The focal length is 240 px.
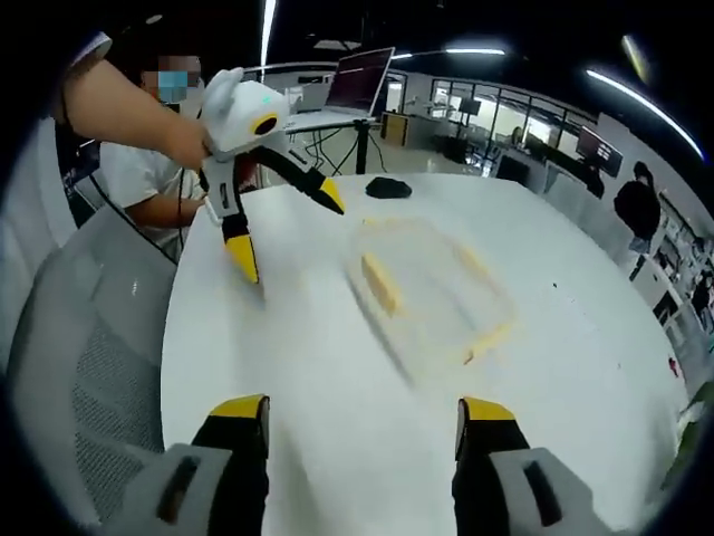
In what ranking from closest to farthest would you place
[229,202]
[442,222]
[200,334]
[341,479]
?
[341,479] < [229,202] < [200,334] < [442,222]

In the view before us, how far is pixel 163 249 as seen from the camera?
495 millimetres

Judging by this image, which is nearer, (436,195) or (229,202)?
(229,202)

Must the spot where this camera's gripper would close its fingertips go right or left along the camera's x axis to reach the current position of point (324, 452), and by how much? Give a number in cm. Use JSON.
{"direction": "left", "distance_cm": 3.9}

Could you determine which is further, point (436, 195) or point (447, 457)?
point (436, 195)

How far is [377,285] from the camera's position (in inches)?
7.82

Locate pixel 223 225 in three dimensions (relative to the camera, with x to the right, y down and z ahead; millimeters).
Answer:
(-125, -56, 188)

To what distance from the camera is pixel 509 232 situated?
1.401 ft

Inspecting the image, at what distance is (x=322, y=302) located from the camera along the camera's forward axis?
0.875 feet

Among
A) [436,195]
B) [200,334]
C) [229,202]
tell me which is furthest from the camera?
[436,195]

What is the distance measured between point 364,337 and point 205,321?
0.611ft

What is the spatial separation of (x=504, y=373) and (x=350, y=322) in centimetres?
18.1

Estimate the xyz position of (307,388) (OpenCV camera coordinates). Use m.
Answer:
(-0.046, 0.092, 0.194)

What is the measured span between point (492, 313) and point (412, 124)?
4640 mm

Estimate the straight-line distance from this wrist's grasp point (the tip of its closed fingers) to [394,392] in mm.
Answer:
82

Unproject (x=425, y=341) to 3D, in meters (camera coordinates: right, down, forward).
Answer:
(0.070, 0.059, 0.236)

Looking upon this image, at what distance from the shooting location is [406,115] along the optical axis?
360.5 cm

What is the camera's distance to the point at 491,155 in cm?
360.0

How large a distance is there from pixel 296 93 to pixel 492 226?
5236 millimetres

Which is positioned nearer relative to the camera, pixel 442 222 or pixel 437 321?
pixel 437 321

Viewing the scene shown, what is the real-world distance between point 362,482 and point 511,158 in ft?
14.119

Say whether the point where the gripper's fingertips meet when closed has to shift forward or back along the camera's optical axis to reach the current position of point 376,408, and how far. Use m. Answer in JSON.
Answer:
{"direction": "forward", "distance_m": 0.057}

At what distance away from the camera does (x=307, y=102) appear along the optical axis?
12.249 ft

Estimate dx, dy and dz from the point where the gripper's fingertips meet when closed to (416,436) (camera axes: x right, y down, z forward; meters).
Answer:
(0.038, 0.072, 0.038)

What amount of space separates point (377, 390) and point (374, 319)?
0.080 metres

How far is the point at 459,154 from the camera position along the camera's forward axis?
375.0 centimetres

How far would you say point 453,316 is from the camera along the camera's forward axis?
261 millimetres
